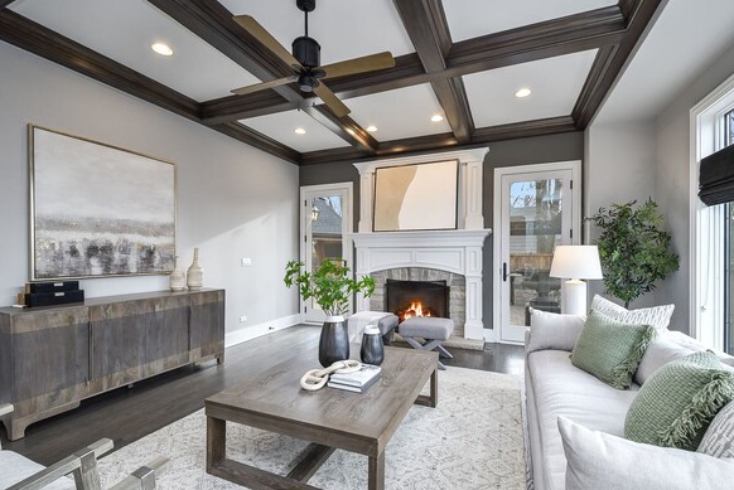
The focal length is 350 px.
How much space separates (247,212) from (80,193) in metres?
2.04

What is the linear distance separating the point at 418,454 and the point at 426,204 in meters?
3.54

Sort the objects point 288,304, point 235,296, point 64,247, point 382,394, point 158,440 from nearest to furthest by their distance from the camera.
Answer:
point 382,394
point 158,440
point 64,247
point 235,296
point 288,304

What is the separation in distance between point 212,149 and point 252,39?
1996 millimetres

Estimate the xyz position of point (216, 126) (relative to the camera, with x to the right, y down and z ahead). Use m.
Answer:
(-1.84, -1.44, 4.34)

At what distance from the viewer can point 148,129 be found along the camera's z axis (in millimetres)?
3615

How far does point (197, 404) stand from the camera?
2.76 meters

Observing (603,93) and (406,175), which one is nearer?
(603,93)

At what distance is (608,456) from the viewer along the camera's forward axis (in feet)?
2.68

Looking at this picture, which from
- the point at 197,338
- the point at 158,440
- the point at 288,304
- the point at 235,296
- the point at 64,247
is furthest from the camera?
the point at 288,304

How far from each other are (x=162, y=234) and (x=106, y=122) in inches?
44.4

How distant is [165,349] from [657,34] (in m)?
4.54

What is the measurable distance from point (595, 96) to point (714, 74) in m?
0.92

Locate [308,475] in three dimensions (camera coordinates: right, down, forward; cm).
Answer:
(-31, 120, 180)

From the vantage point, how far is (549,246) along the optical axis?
450 cm

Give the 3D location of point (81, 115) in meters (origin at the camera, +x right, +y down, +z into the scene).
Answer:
(-2.45, -1.11, 3.06)

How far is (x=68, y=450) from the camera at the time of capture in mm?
2115

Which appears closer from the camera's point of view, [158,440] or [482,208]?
[158,440]

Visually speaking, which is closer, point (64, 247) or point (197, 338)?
point (64, 247)

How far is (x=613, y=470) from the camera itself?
80 cm

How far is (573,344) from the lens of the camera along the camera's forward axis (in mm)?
2586

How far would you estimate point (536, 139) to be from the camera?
14.9 feet

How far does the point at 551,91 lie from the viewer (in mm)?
3584
